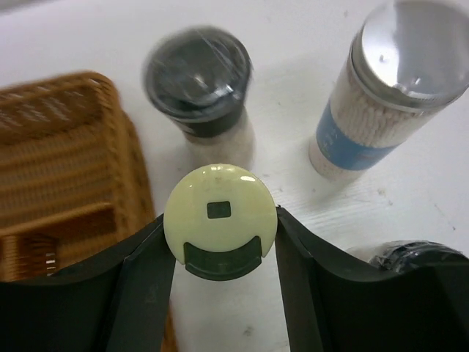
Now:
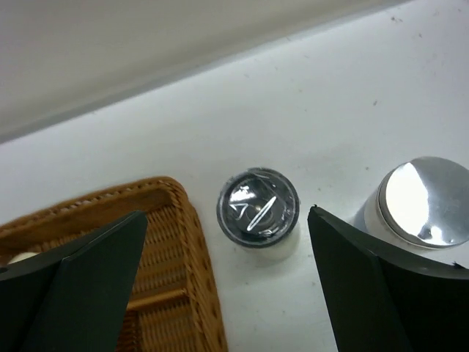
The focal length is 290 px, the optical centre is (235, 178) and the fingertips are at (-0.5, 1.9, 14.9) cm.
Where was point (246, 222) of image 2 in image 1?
[182, 90]
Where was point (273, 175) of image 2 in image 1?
[220, 35]
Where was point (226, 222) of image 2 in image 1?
[156, 89]
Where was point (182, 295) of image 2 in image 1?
[106, 209]
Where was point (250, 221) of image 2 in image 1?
[186, 88]
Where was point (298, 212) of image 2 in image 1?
[250, 78]
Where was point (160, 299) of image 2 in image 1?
[76, 215]
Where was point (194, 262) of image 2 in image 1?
[125, 171]
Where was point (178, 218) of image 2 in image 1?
[106, 120]
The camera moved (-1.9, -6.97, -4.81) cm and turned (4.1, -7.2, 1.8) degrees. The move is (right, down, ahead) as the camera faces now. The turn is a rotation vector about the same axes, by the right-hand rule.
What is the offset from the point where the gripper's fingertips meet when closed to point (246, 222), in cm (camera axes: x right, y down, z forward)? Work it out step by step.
In image 1: (182, 90)
Lens distortion: small
Corrected for the turn = (182, 90) rotated by (-4.1, 7.2, -1.8) degrees = (217, 114)
Parallax in y = 114 - 222 = -108 px
Pixels from centre = 114 - 178 = -64 px
Depth = (focal length * move down - pixels from centre * move ahead) / parallax = (290 * (-6.97) - (-64) * (-4.81)) / (-108) = (-2021.3 - 307.84) / (-108) = -2329.14 / (-108) = 21.6 cm
Right of the camera = (x - centre x) * depth / focal length = (246 - 235) * 21.6 / 290 = 0.8 cm
Down from the camera = (y - centre y) * depth / focal length = (222 - 178) * 21.6 / 290 = 3.3 cm
Offset = (right, down, depth) - fingertips = (0.8, 3.3, 21.6) - (-0.5, 1.9, 14.9) = (1.3, 1.4, 6.7) cm
Is that point where the fingertips would close? no
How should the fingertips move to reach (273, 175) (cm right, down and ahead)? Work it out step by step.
In image 1: (220, 35)
Lens distortion: small
Corrected for the turn = (220, 35) rotated by (-4.1, 7.2, -1.8) degrees = (252, 60)
Parallax in y = 60 - 175 = -115 px
Pixels from centre = 60 - 178 = -118 px
Depth = (focal length * move down - pixels from centre * move ahead) / parallax = (290 * (-6.97) - (-118) * (-4.81)) / (-115) = (-2021.3 - 567.58) / (-115) = -2588.88 / (-115) = 22.5 cm
Right of the camera = (x - centre x) * depth / focal length = (273 - 235) * 22.5 / 290 = 2.9 cm
Down from the camera = (y - centre y) * depth / focal length = (175 - 178) * 22.5 / 290 = -0.2 cm
Offset = (right, down, depth) - fingertips = (2.9, -0.2, 22.5) - (-0.5, 1.9, 14.9) = (3.4, -2.1, 7.6) cm
Is that point where the fingertips would close? no
